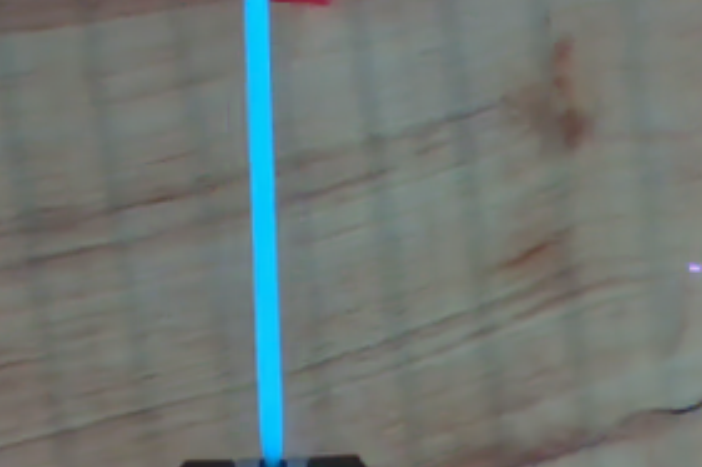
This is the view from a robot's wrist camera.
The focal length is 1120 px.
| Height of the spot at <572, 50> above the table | 0.00 meters |
